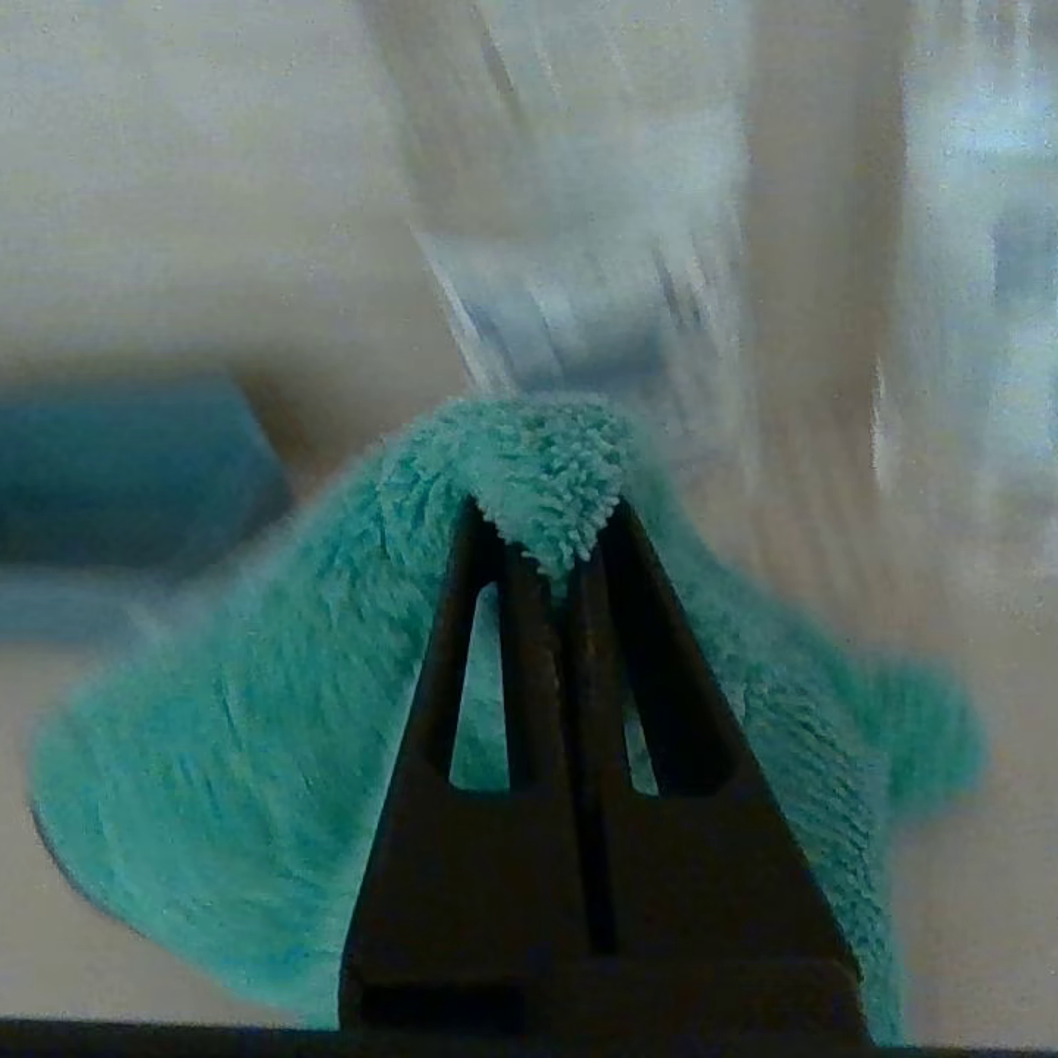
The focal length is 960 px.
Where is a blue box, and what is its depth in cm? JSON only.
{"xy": [81, 498], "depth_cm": 28.0}
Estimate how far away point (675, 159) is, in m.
0.164
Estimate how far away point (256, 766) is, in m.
0.148
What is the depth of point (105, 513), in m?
0.282
